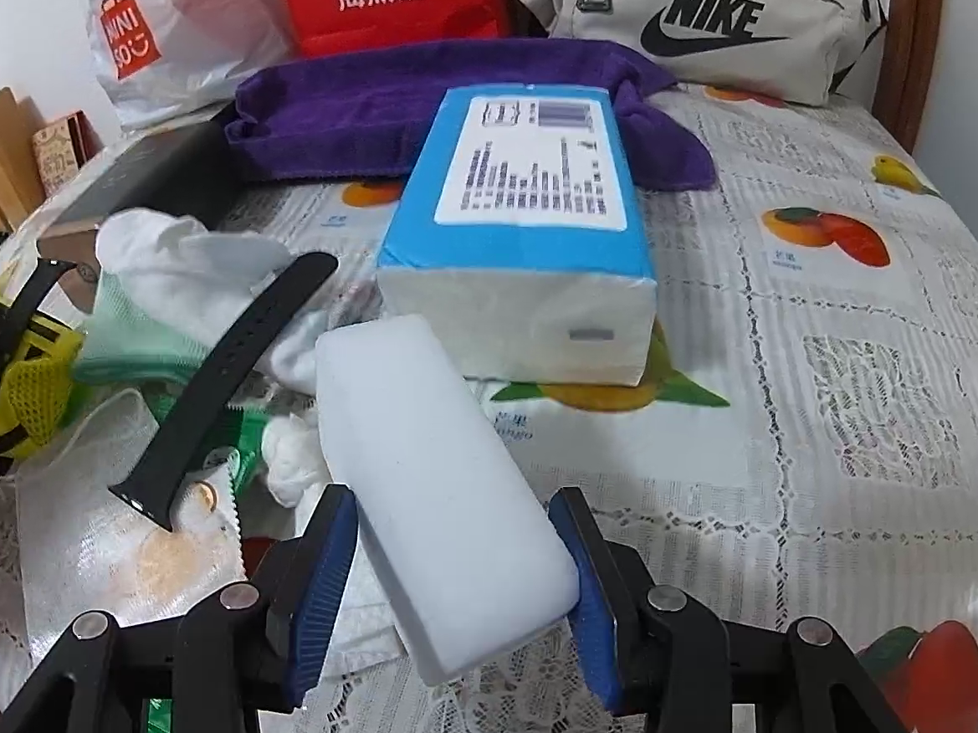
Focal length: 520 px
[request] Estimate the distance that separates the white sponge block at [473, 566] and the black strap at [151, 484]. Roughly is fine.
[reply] Approx. 118 millimeters.
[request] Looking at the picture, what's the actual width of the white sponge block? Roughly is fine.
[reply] Approx. 34 millimeters.
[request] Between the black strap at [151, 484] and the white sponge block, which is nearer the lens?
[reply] The white sponge block.
